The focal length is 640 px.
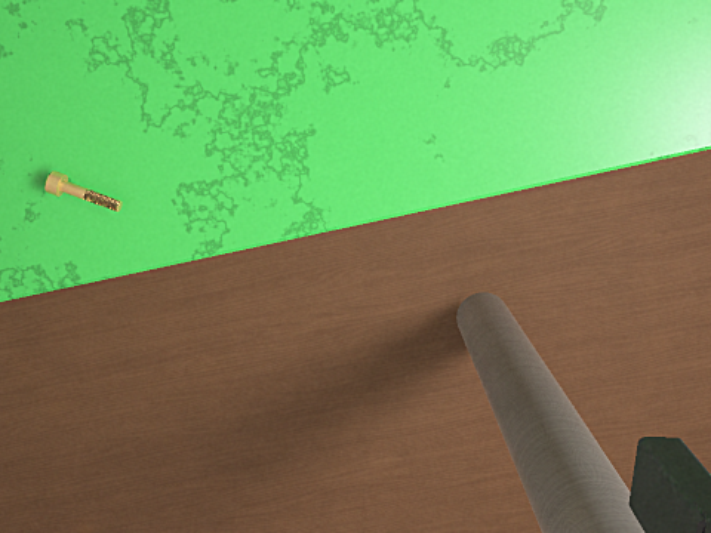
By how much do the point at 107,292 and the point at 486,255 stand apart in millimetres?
662

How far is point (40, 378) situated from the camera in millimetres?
1169

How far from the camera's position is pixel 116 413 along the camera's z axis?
1.187 meters

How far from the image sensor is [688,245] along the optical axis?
1.092m

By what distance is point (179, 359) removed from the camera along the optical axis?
1.156 meters

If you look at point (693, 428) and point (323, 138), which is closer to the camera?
point (323, 138)

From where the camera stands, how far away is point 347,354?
1151 millimetres

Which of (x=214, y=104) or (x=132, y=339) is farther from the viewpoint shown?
(x=132, y=339)

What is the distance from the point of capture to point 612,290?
1.115 metres

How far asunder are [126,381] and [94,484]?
0.233m

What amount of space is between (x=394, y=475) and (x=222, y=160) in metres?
1.016

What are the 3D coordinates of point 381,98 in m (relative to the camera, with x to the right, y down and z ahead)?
(0.012, -0.079, 0.305)

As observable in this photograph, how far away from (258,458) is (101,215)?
97.0cm

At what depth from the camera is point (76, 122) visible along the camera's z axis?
30.9 cm

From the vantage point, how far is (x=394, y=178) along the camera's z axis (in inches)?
12.39

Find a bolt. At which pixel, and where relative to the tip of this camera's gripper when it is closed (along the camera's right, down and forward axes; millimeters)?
(62, 185), offset (-133, -73, 201)

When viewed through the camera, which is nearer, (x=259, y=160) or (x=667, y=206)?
(x=259, y=160)

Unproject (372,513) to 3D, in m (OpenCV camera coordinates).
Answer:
(0.032, 0.473, 1.238)
